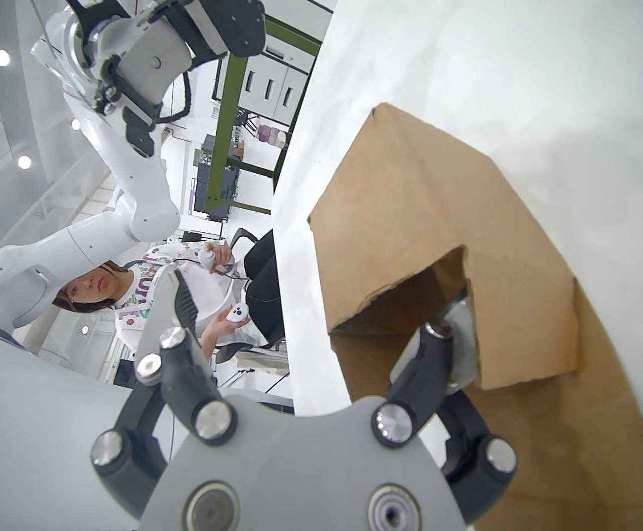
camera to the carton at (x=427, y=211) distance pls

0.076 metres

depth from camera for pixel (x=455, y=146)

0.111 metres

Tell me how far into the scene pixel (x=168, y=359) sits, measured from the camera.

0.070 metres

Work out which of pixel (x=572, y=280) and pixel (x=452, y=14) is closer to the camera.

pixel (x=572, y=280)

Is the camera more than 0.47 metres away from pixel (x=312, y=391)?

no

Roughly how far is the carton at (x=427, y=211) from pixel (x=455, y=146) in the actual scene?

0.060 metres

